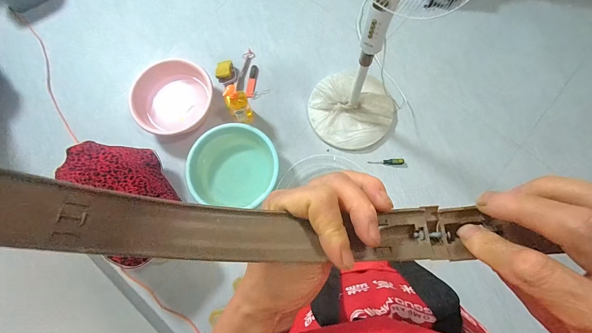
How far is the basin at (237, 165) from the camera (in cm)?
127.7
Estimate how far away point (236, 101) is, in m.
1.245
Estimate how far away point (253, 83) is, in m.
1.441
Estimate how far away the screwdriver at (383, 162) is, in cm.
132.0
